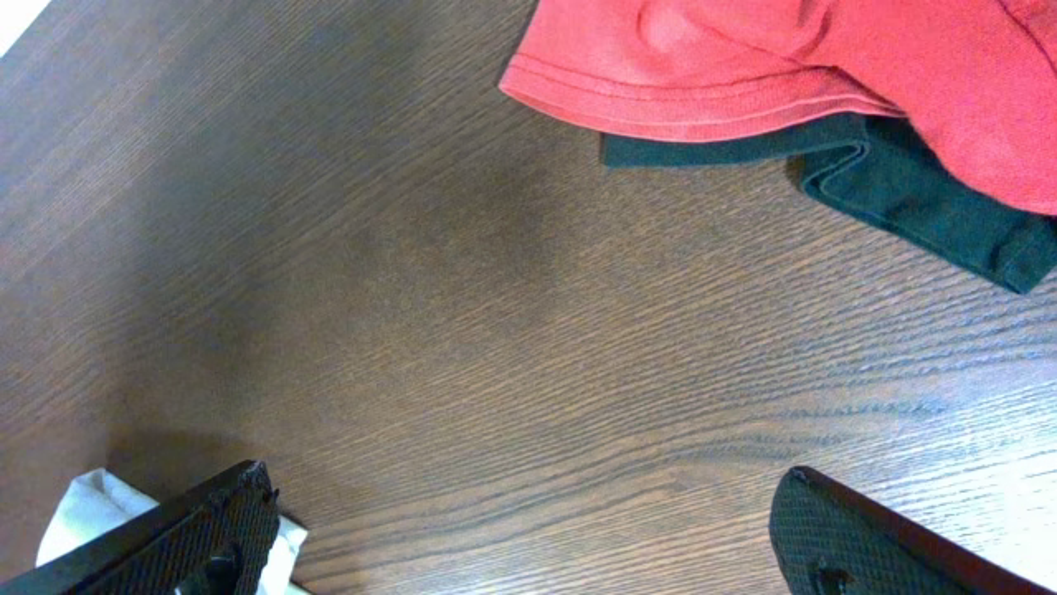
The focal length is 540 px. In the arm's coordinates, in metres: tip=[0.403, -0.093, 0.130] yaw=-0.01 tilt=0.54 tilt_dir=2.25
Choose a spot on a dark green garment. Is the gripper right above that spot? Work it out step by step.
Dark green garment: pixel (876, 174)
Spot straight below the gripper: (644, 373)
Error right in the picture ~ 0.081 m
Error up in the picture ~ 0.076 m
Picture right, in the arm's axes = (cos(yaw), sin(yaw)) = (cos(-0.01), sin(-0.01)) = (1.000, -0.010)
Picture up, in the arm's axes = (-sin(yaw), cos(yaw)) = (0.010, 1.000)
Move = error right * picture right + error up * picture up = 0.081 * (1.000, -0.010) + 0.076 * (0.010, 1.000) = (0.082, 0.075) m
Goal = tip + move = (0.403, -0.093) + (0.082, 0.075) = (0.485, -0.018) m
Length of the move = sqrt(0.082**2 + 0.075**2) = 0.111 m
Lined up (within 0.02 m)? 0.111 >= 0.02, so no
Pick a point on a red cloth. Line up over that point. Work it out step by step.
Red cloth: pixel (691, 71)
Spot straight below the gripper: (644, 373)
Error right in the picture ~ 0.019 m
Error up in the picture ~ 0.119 m
Picture right, in the arm's axes = (cos(yaw), sin(yaw)) = (cos(-0.01), sin(-0.01)) = (1.000, -0.010)
Picture up, in the arm's axes = (-sin(yaw), cos(yaw)) = (0.010, 1.000)
Move = error right * picture right + error up * picture up = 0.019 * (1.000, -0.010) + 0.119 * (0.010, 1.000) = (0.020, 0.119) m
Goal = tip + move = (0.403, -0.093) + (0.020, 0.119) = (0.423, 0.026) m
Length of the move = sqrt(0.020**2 + 0.119**2) = 0.121 m
Already lined up (within 0.02 m)? 0.121 >= 0.02, so no
